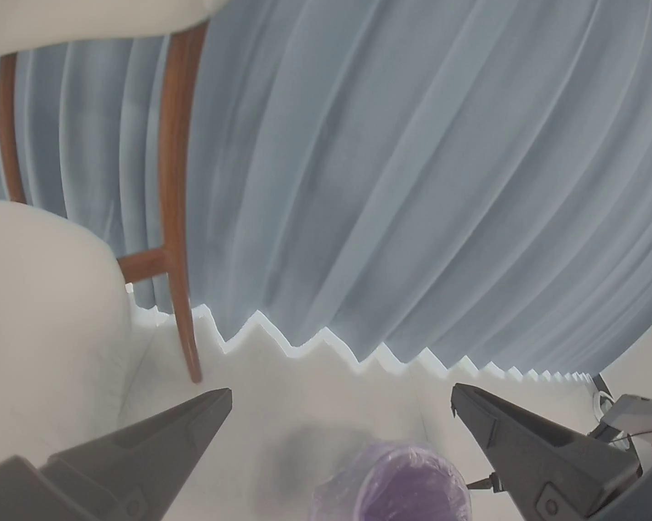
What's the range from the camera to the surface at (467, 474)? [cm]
Maybe 47.7 centimeters.

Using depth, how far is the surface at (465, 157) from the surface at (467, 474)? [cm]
Around 86.4 centimeters.

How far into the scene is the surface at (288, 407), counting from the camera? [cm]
I'd say 51.7 centimeters.

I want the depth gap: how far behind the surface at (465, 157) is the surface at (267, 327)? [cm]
That's about 30.3 centimeters.

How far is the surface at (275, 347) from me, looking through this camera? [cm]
I'd say 63.8 centimeters.

